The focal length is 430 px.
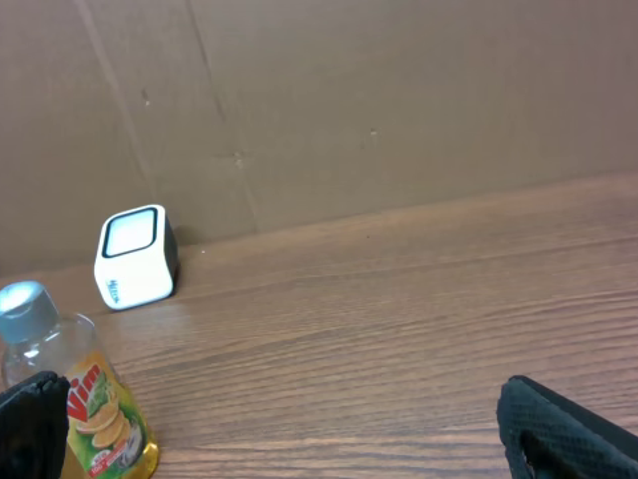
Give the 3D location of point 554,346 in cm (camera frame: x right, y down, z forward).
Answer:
(17.8, 8.1, 33.7)

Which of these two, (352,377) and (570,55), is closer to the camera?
(352,377)

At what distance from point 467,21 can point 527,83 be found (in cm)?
10.5

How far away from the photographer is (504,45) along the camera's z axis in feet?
1.709

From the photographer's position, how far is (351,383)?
1.128 feet

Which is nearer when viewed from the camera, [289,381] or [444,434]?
[444,434]

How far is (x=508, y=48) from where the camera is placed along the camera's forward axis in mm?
522

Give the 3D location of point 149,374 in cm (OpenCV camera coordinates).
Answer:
(-16.4, 13.0, 40.5)

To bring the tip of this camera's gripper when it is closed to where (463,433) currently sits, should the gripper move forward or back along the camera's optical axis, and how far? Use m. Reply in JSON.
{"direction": "forward", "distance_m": 0.191}

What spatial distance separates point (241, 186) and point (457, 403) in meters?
0.428

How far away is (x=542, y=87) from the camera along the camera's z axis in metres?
0.539

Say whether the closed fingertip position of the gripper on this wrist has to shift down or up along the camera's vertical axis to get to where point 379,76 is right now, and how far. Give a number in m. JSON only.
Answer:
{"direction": "up", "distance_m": 0.239}

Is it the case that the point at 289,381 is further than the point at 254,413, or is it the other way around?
the point at 289,381

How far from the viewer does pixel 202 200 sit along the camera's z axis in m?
0.639

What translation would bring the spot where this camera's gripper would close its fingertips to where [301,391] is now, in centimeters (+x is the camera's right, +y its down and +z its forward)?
(-0.9, 8.8, 25.3)

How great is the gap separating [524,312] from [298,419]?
0.211m

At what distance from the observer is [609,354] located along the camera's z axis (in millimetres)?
319

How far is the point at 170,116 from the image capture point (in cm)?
58.5

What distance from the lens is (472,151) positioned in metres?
0.579

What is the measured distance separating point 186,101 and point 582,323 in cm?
51.4

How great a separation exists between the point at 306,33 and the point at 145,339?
407mm

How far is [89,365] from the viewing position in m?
0.261

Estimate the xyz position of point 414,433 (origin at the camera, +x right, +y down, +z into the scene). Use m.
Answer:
(0.063, 0.130, 0.293)

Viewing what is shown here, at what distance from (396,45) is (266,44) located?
0.161 meters

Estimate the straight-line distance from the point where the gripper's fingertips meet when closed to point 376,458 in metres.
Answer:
0.220

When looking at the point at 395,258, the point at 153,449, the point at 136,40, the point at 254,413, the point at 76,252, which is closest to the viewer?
the point at 153,449

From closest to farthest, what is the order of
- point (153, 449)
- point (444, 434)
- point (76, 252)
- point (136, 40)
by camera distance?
1. point (444, 434)
2. point (153, 449)
3. point (136, 40)
4. point (76, 252)
